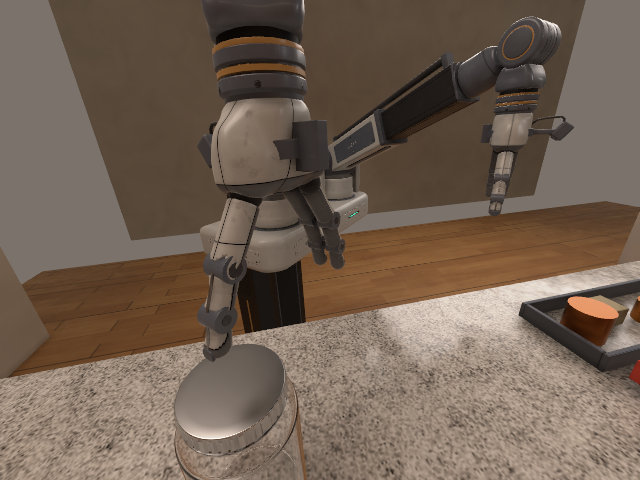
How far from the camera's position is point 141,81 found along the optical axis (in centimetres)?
310.9

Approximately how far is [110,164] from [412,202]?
4.448 meters

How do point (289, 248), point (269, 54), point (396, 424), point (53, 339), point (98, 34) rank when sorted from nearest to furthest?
point (269, 54), point (396, 424), point (289, 248), point (53, 339), point (98, 34)

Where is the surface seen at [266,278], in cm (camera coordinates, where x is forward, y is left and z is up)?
(95.0, 19.5, -14.0)

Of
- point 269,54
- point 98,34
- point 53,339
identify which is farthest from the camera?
point 98,34

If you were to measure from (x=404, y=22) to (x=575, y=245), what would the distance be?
11.437ft

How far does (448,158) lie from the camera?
4.344m

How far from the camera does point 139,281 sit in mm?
2609

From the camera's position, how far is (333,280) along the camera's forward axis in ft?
8.051

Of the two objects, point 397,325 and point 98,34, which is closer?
point 397,325

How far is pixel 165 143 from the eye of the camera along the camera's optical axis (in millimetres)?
3388

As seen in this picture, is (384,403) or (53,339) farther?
(53,339)

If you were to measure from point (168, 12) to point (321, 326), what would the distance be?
13.285ft

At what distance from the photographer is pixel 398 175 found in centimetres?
425.8

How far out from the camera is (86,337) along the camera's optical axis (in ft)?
6.176

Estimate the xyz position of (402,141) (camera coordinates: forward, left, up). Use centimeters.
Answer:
(69.1, -21.9, 26.1)

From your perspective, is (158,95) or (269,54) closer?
(269,54)

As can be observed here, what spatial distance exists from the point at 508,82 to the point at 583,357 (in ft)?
1.469

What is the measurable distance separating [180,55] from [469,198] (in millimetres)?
4880

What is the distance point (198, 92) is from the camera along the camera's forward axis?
10.727 feet

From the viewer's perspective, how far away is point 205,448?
17.4 cm

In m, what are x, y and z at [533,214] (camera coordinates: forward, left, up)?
(3.964, -3.250, 0.388)

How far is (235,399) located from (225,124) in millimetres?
193
